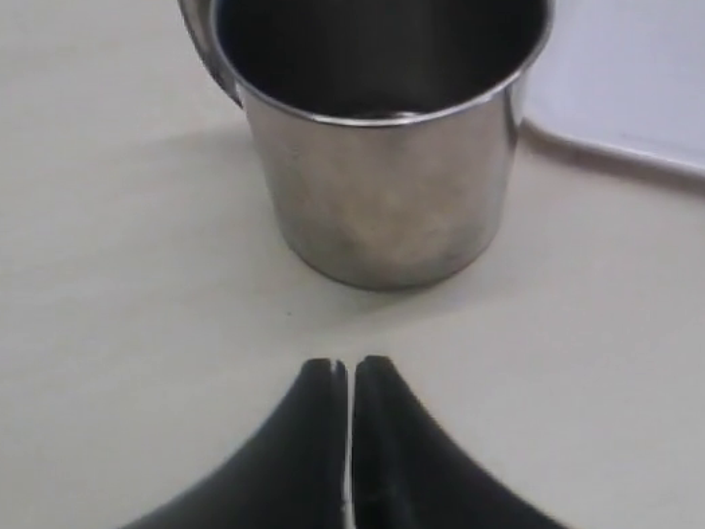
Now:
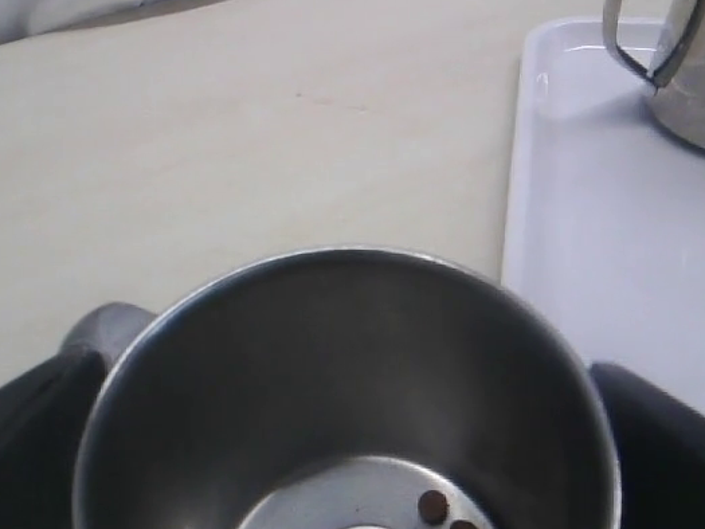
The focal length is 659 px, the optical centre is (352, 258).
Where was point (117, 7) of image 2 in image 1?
out of view
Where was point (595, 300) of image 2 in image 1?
[614, 21]
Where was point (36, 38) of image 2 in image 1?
out of view
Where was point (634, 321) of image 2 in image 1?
[641, 39]
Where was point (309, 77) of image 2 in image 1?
out of view
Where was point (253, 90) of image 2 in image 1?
out of view
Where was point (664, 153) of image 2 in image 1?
out of view
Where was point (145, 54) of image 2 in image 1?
out of view
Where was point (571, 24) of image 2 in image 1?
out of view
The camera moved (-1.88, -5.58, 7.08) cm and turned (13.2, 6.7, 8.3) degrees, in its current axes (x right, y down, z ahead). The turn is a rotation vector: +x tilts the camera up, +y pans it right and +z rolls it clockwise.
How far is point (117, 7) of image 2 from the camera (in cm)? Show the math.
Same point in image 1: out of view, so can't triangulate
Estimated depth ≈ 40.3 cm
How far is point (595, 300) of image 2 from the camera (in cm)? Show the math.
Same point in image 1: (614, 21)
Lens distortion: small
With the camera's turn undone = (614, 21) rotated by (-13.2, -6.7, -8.3) degrees = (494, 161)
Shift in y = 161 − 300 = -139 px
Pixels from centre = 161 − 258 = -97 px
Depth = (focal length × move down − pixels from centre × move ahead) ÷ shift = (659 × (-5.58) − (-97) × 7.08) ÷ (-139) = (-3677.22 − (-686.76)) ÷ (-139) = -2990.46 ÷ (-139) = 21.5 cm
